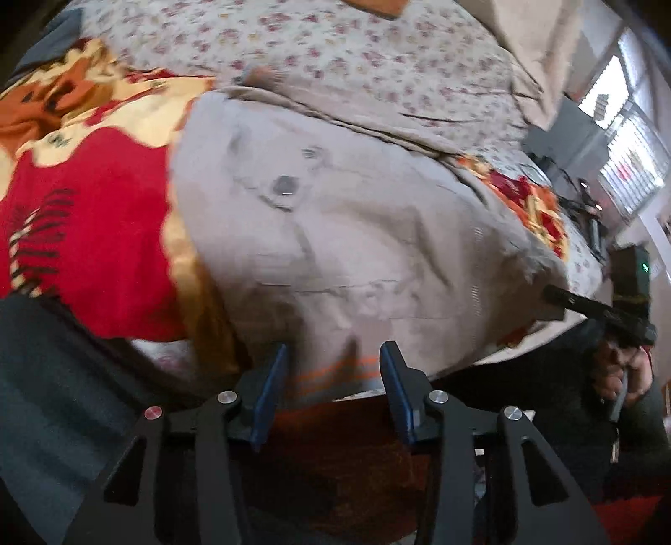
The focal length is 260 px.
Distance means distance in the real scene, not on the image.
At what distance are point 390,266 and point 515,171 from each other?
750 millimetres

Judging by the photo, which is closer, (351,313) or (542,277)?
(351,313)

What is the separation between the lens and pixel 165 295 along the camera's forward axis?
0.382ft

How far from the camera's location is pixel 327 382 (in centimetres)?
13.9

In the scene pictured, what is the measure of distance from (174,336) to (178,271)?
37 millimetres

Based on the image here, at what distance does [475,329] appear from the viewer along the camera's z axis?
0.198 meters

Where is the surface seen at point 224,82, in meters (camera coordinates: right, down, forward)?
(-0.170, -0.306, 0.281)

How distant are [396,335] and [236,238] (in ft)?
0.389

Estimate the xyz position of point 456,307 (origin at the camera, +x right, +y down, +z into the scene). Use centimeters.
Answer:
(9.6, 2.2, 18.9)

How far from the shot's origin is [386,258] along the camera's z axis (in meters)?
0.169

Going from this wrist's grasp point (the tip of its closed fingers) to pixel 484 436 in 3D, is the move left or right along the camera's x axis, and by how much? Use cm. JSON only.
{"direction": "right", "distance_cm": 4.7}

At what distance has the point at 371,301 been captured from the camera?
0.505ft

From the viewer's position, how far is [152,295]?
0.113 meters

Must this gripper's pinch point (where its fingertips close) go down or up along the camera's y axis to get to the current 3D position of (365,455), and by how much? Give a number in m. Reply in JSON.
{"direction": "down", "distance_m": 0.331}

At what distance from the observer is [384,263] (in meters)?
0.167

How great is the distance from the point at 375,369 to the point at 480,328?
0.374 ft

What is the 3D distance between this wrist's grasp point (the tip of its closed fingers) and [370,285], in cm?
4.5

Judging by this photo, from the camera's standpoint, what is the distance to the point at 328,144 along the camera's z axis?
0.770 feet

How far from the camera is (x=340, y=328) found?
5.45 inches

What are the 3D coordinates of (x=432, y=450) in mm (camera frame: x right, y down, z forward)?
(30, 52, 62)

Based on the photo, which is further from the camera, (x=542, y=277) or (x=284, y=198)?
(x=542, y=277)

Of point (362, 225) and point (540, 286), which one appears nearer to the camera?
point (362, 225)

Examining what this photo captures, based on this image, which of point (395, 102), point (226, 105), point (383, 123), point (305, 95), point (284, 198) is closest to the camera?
point (284, 198)

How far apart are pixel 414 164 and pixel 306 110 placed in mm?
156

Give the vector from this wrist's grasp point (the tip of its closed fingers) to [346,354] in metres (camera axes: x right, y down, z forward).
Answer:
(0.007, 0.007, 0.011)

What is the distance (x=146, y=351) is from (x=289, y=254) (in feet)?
0.339

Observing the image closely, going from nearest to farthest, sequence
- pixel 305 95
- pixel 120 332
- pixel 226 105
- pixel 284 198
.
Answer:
pixel 120 332 → pixel 284 198 → pixel 226 105 → pixel 305 95
